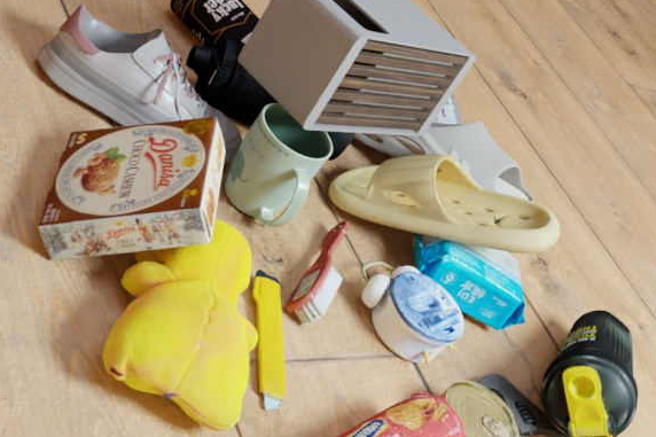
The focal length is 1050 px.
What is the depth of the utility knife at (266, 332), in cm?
97.1
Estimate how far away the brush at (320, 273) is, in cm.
107.7
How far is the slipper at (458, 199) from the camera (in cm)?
117.2
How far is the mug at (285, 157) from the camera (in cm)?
108.3
